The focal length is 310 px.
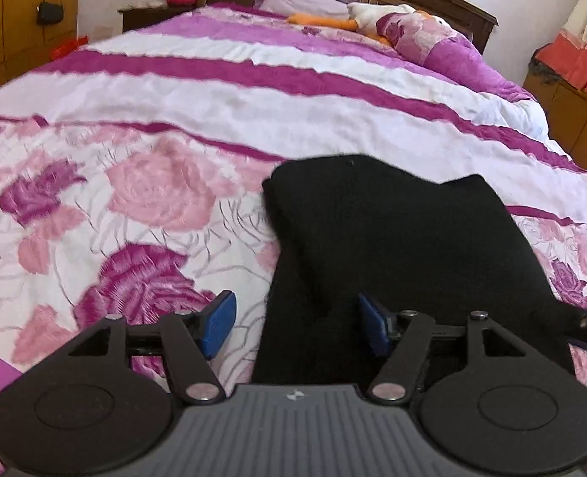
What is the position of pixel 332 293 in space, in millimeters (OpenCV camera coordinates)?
(20, 29, 165)

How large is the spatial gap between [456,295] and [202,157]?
24.0 centimetres

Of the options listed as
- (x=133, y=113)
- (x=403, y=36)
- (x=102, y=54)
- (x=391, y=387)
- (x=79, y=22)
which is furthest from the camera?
(x=79, y=22)

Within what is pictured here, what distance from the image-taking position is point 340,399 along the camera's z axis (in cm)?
5.9

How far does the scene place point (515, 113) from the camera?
682mm

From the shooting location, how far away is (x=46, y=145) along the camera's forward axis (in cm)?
25.7

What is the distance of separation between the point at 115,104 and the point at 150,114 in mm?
71

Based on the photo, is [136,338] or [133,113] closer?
[136,338]

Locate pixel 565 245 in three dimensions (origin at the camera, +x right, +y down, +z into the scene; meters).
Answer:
(0.375, 0.016, 0.314)

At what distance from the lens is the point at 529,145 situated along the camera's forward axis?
0.541 metres

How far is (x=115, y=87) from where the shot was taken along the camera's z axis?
38.8cm

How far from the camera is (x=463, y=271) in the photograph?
176 mm

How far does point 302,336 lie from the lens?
0.154m

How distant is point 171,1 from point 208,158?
1.876 meters

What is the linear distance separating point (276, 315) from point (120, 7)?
8.210 ft

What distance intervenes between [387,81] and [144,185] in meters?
0.601

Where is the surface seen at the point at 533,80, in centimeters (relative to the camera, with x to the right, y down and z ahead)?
(182.8, -117.4, 163.8)

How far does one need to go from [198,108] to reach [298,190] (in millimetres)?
216

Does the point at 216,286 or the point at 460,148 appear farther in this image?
the point at 460,148

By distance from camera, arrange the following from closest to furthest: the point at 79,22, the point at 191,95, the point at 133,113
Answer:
the point at 133,113 < the point at 191,95 < the point at 79,22

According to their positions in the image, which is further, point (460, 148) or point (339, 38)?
point (339, 38)

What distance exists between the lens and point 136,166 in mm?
254

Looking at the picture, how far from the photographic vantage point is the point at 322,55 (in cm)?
67.4
